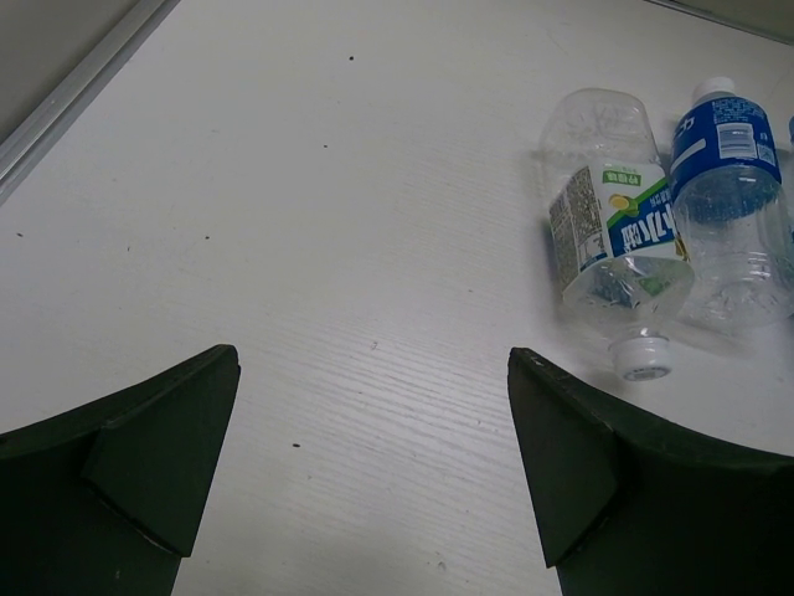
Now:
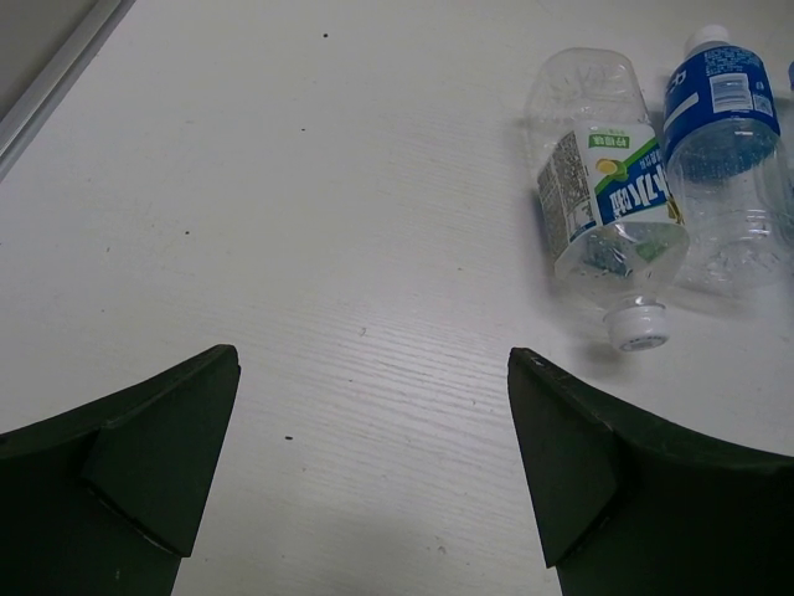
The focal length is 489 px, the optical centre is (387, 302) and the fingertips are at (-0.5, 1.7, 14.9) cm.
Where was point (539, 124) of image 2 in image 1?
[553, 158]
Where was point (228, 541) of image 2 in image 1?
[229, 547]
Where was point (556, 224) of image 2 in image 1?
[566, 253]
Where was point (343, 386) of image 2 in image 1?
[352, 398]
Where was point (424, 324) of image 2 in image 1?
[434, 342]
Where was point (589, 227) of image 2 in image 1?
[600, 258]
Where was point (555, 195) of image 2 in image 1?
[566, 226]
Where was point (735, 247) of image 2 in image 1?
[736, 287]
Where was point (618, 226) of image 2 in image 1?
[628, 259]
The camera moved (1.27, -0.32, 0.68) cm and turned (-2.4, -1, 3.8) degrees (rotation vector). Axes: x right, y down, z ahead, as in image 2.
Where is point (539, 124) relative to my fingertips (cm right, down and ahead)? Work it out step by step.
In image 1: (553, 158)
Lens distortion: small
Without the rotation = (553, 158) rotated by (2.4, 1, -3.8) degrees = (554, 123)
Shift in x = 554 - 539 = 15 px
Pixels from centre = 554 - 387 = 167 px
Depth = (focal length · move right - pixels from centre · move ahead) / shift = (489 · 1.27 - 167 · 0.68) / 15 = (621.03 - 113.56) / 15 = 507.47 / 15 = 33.8 cm
Right of the camera = (x - centre x) · depth / focal length = (539 - 387) · 33.8 / 489 = 10.5 cm
Down from the camera = (y - centre y) · depth / focal length = (124 - 302) · 33.8 / 489 = -12.3 cm
Offset = (right, down, depth) - fingertips = (10.5, -12.3, 33.8) - (-0.5, 1.7, 14.9) = (11.0, -14.0, 18.9) cm
Between the fingers? no
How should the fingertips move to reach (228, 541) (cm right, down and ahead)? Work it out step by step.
In image 1: (229, 547)
Lens distortion: small
Without the rotation = (229, 547) rotated by (2.4, 1, -3.8) degrees = (257, 530)
Shift in x = 257 - 228 = 29 px
Pixels from centre = 257 - 387 = -130 px
Depth = (focal length · move right - pixels from centre · move ahead) / shift = (489 · 1.27 - (-130) · 0.68) / 29 = (621.03 - (-88.4)) / 29 = 709.43 / 29 = 24.5 cm
Right of the camera ≈ -8.0 cm
Down from the camera ≈ 12.1 cm
Offset = (right, down, depth) - fingertips = (-8.0, 12.1, 24.5) - (-0.5, 1.7, 14.9) = (-7.5, 10.4, 9.6) cm
Between the fingers? no
